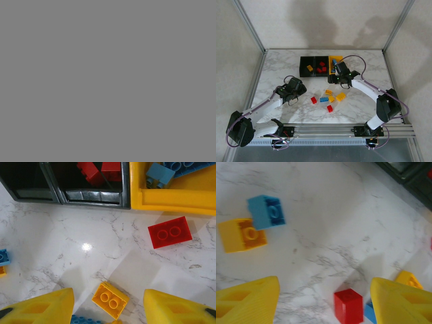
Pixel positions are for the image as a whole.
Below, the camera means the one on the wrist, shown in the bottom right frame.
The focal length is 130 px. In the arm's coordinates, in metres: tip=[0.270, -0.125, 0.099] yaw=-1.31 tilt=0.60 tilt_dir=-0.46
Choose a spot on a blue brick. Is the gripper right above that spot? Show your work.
Blue brick: at (267, 212)
Spot straight below the gripper: (297, 259)
Offset right in the picture ≈ -0.037 m
Offset up in the picture ≈ 0.056 m
Picture right, in the arm's axes = (cos(yaw), sin(yaw)) = (cos(-1.31), sin(-1.31)) = (0.258, -0.966)
Picture up, in the arm's axes = (-sin(yaw), cos(yaw)) = (0.966, 0.258)
Move = offset right × picture right + offset up × picture up = -0.037 × (0.258, -0.966) + 0.056 × (0.966, 0.258) = (0.045, 0.050) m
Goal = tip + move = (0.270, -0.125) + (0.045, 0.050) = (0.315, -0.075) m
Distance to move = √(0.045² + 0.050²) = 0.067 m
Lined up (within 0.02 m)? 0.067 ≥ 0.02, so no
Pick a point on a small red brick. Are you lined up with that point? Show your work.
Small red brick: at (348, 305)
Spot straight below the gripper: (297, 259)
Offset right in the picture ≈ 0.061 m
Offset up in the picture ≈ -0.060 m
Picture right, in the arm's axes = (cos(yaw), sin(yaw)) = (cos(-1.31), sin(-1.31)) = (0.258, -0.966)
Picture up, in the arm's axes = (-sin(yaw), cos(yaw)) = (0.966, 0.258)
Move = offset right × picture right + offset up × picture up = 0.061 × (0.258, -0.966) + (-0.060) × (0.966, 0.258) = (-0.042, -0.074) m
Goal = tip + move = (0.270, -0.125) + (-0.042, -0.074) = (0.228, -0.199) m
Distance to move = √((-0.042)² + (-0.074)²) = 0.085 m
Lined up (within 0.02 m)? 0.085 ≥ 0.02, so no
